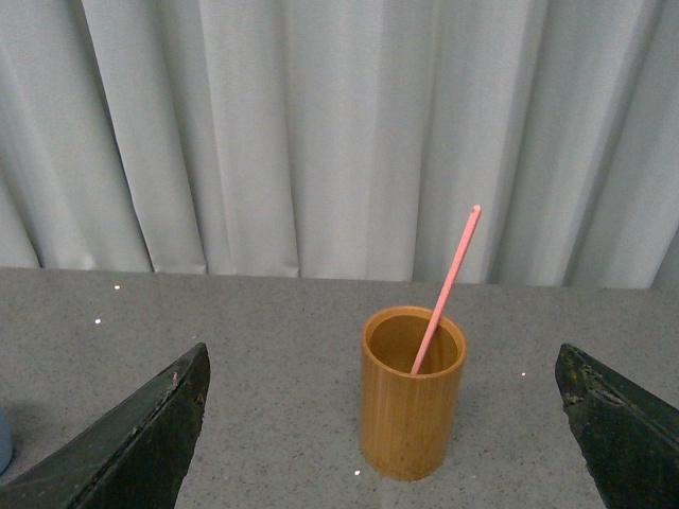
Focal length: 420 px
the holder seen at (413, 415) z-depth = 31.6 centimetres
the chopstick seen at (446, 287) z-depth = 34.5 centimetres
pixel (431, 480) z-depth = 36.3 centimetres
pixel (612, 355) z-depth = 49.4 centimetres
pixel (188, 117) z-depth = 53.9 centimetres
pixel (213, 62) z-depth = 46.7 centimetres
